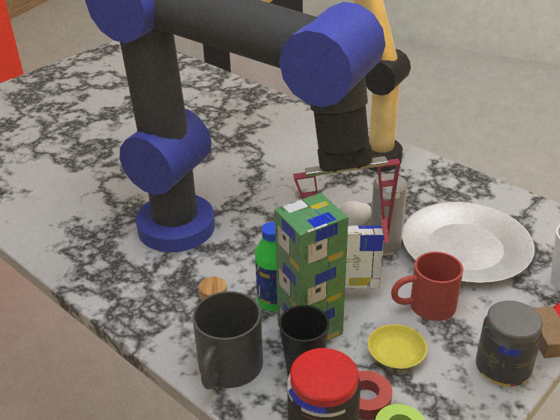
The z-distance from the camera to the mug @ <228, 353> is 0.919 meters.
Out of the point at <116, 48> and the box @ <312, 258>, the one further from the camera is the point at <116, 48>.
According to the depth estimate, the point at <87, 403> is 2.025 meters from the camera.
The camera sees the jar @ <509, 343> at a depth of 0.907 meters.
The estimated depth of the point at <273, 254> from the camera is 1.017 meters.
